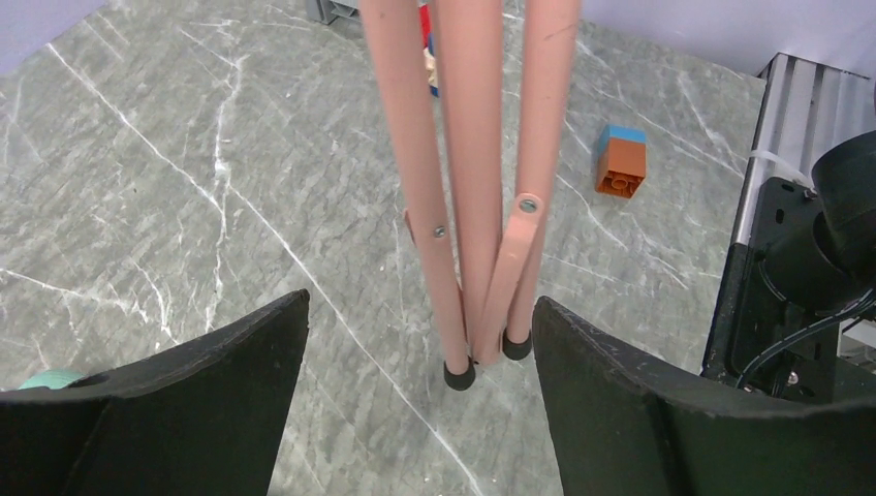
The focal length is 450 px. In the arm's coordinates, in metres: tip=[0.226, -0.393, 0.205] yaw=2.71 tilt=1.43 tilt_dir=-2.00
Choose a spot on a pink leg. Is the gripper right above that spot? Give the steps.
Pink leg: pixel (406, 105)
Going straight down, the gripper lands at: (421, 415)
Offset right in the image ~ -0.004 m
Offset up in the image ~ 0.035 m
Image right, in the arm's axes = (cos(yaw), sin(yaw)) = (cos(2.71), sin(2.71)) = (-0.908, 0.418)
Image up, in the arm's axes = (-sin(yaw), cos(yaw)) = (-0.418, -0.908)
Move = offset right * image right + offset up * image up = -0.004 * (-0.908, 0.418) + 0.035 * (-0.418, -0.908) = (-0.011, -0.033) m
Target = tip + move = (0.226, -0.393) + (-0.011, -0.033) = (0.215, -0.426) m
Distance to move = sqrt((-0.011)**2 + (-0.033)**2) = 0.035 m
Lined up (within 0.02 m)? 0.035 >= 0.02, so no
